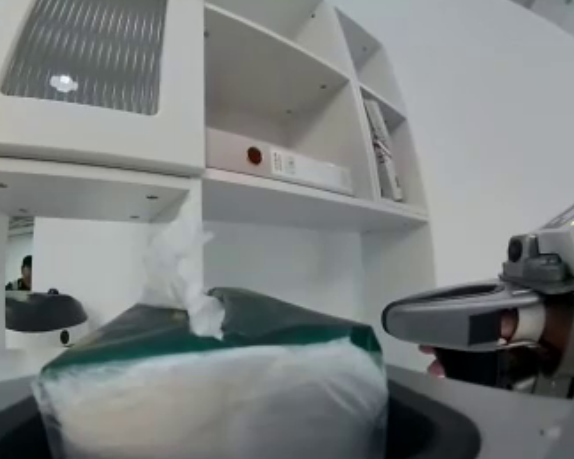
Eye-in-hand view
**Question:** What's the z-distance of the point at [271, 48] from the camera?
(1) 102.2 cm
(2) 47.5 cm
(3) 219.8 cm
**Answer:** (2)

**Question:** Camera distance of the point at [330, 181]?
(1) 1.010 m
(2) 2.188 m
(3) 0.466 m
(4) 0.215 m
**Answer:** (3)

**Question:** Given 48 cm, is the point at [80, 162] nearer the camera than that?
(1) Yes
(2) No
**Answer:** (1)

